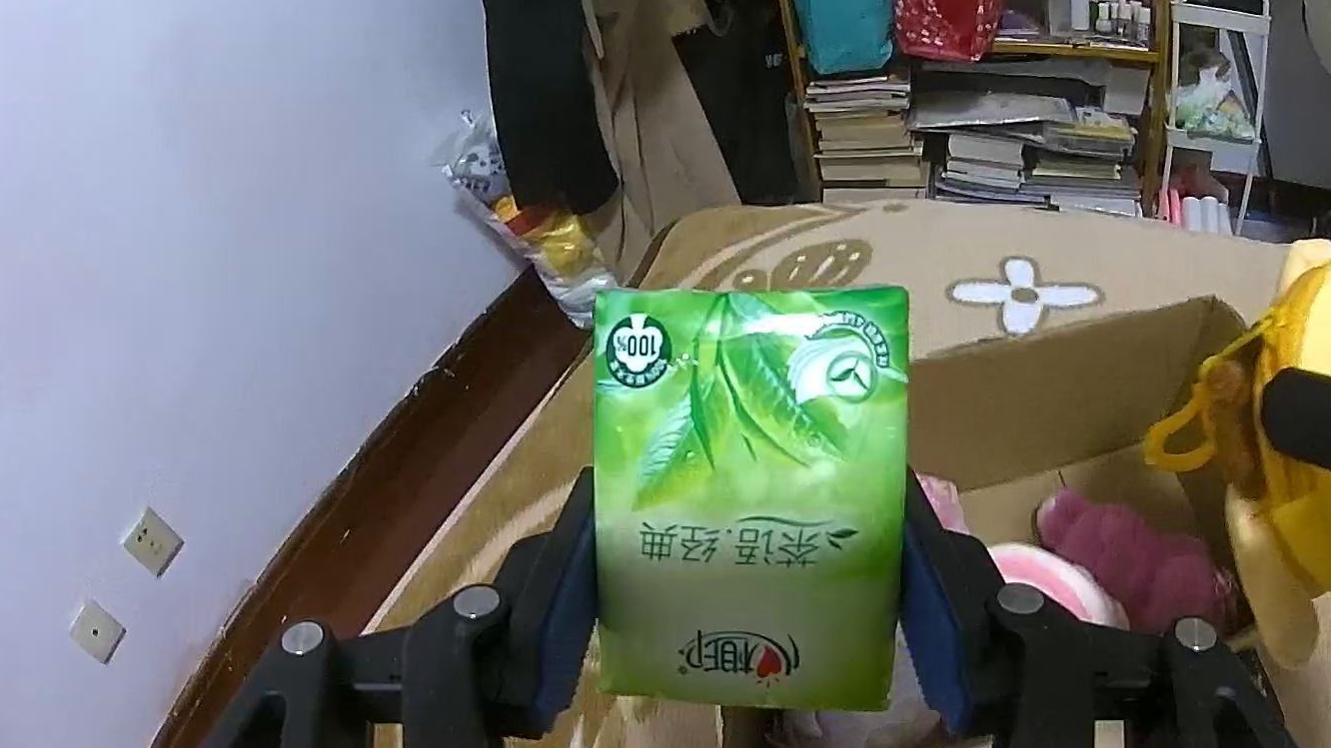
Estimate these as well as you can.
Input: Can you estimate how wide the green tissue pack actually is (centimetres)? Digits only.
Output: 5.1
Input: Which lies at a shorter distance from the camera: the open cardboard box or the green tissue pack?
Output: green tissue pack
Input: Distance of the cluttered bookshelf at pixel (976, 22) relative to the pink plush at pixel (1126, 551) (centimetres)? Digits only.
Output: 88.7
Input: The pink plush and the cluttered bookshelf: which of them is farther from the lens?
Output: cluttered bookshelf
Input: how far is it the green tissue pack at pixel (751, 491) to the open cardboard box at pixel (1066, 391)
(in centimetres) Digits only.
Output: 22.1
